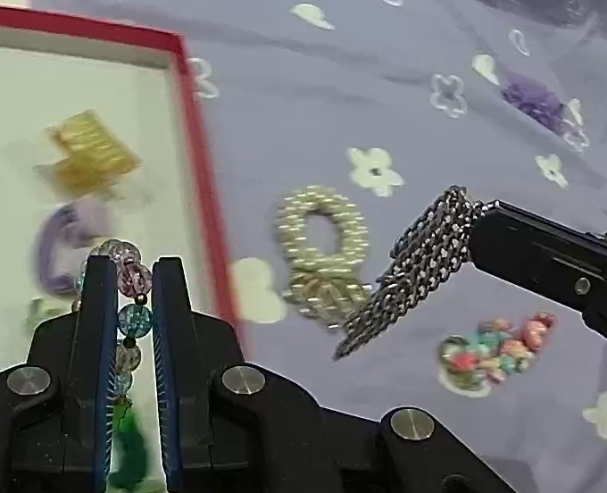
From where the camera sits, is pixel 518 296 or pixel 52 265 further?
pixel 518 296

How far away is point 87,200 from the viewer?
245 mm

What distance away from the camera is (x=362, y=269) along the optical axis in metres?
0.327

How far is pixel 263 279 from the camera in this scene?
0.290 m

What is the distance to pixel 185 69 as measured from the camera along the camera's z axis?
0.314 m

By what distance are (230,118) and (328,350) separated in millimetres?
161

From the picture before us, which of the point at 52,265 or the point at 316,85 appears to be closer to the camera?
the point at 52,265

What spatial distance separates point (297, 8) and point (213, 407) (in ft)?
1.361

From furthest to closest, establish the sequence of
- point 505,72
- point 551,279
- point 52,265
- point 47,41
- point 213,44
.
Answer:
1. point 505,72
2. point 213,44
3. point 47,41
4. point 52,265
5. point 551,279

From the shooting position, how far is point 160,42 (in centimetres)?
32.6

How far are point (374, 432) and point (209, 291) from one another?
18.8 centimetres

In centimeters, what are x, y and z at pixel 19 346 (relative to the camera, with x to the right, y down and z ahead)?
(-11.7, 4.7, 21.1)

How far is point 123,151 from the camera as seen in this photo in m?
0.257

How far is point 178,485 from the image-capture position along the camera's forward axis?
73 mm

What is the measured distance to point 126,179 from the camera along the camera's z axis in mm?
284

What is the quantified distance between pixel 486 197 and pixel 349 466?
39.0 cm

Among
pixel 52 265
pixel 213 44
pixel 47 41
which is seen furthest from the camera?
pixel 213 44

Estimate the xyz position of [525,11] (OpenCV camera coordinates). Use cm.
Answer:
(32.4, -29.1, 66.9)

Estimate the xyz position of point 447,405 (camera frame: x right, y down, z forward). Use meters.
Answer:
(0.085, 0.090, 0.298)

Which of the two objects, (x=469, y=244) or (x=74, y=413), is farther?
(x=469, y=244)

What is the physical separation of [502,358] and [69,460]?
314mm

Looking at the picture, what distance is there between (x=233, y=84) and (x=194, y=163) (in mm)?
100

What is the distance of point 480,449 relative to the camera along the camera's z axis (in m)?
0.285
